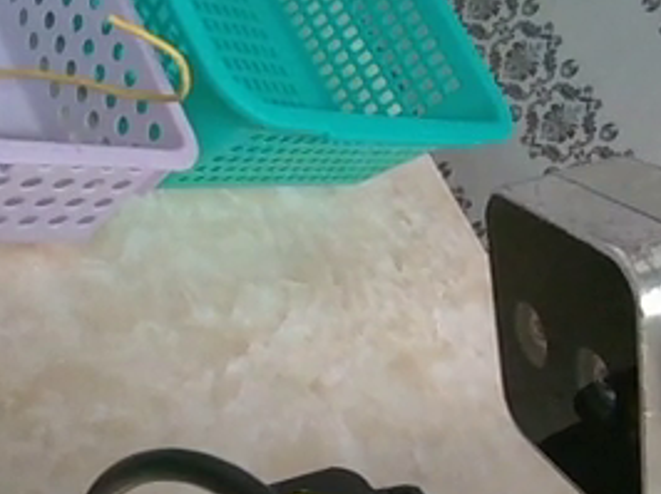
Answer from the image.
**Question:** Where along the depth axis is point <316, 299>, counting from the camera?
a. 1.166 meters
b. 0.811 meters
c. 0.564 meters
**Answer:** c.

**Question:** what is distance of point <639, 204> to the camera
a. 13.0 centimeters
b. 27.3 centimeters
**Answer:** a.

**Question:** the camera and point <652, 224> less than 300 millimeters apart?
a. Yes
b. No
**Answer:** a.

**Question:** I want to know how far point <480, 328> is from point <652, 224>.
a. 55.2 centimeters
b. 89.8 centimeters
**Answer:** a.

